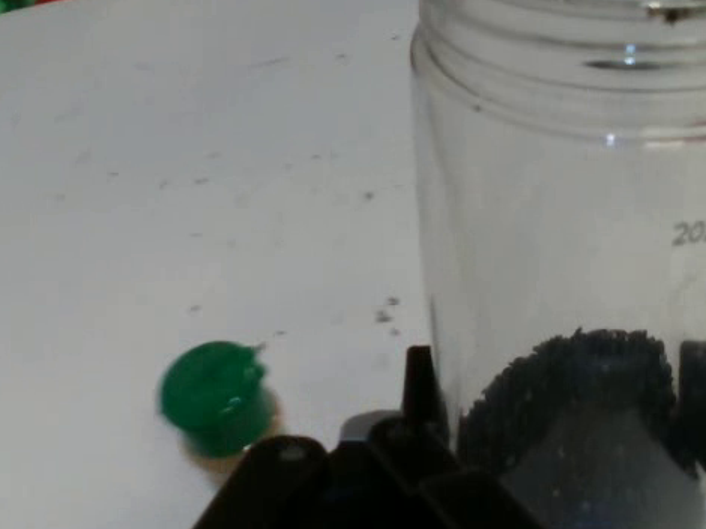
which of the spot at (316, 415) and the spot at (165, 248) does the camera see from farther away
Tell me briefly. The spot at (165, 248) lies farther out.
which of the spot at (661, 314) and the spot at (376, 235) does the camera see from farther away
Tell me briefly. The spot at (376, 235) lies farther out.
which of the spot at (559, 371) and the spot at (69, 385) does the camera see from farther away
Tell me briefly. The spot at (69, 385) lies farther out.
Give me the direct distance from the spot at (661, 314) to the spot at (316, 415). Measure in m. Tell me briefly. Approximately 0.310 m.
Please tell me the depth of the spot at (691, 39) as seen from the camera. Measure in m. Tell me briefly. It's roughly 0.103 m from the lens.
